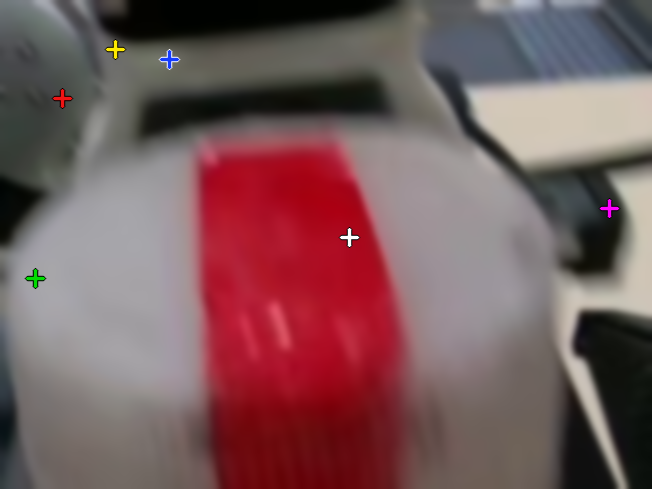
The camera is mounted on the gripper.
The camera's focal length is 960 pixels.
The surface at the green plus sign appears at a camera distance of 7 centimetres.
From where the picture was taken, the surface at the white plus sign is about 7 centimetres away.
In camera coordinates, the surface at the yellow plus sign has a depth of 12 centimetres.
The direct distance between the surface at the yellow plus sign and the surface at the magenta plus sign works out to 7 centimetres.
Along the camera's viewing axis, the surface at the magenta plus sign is 14 centimetres out.
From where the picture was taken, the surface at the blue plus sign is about 12 centimetres away.
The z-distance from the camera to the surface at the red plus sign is 24 centimetres.
